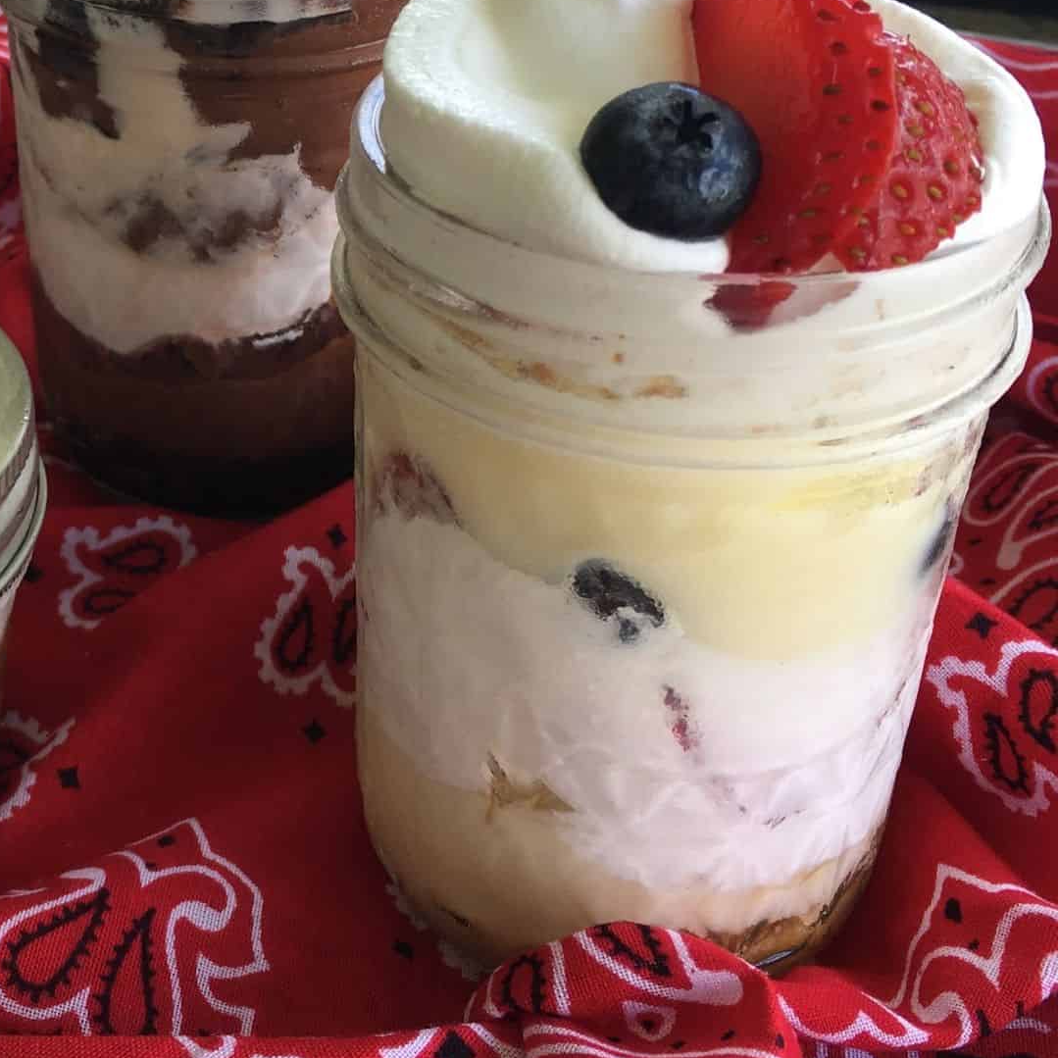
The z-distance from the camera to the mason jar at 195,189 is 35.6 centimeters.
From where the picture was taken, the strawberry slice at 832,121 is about 25.4 centimeters away.
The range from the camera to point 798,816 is 29.8 centimeters.
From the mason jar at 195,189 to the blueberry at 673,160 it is 12.3 centimeters.
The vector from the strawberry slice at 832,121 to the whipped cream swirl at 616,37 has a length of 3.2 centimeters.
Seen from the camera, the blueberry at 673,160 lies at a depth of 25.0 centimeters.
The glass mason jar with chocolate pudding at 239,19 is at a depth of 34.2 centimeters.
